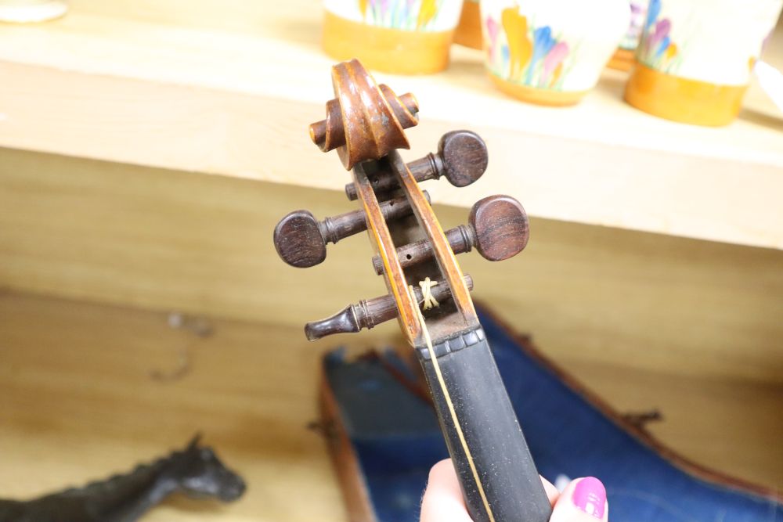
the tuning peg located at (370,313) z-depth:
39.9 cm
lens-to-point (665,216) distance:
48.4 cm
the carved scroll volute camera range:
38.3 cm
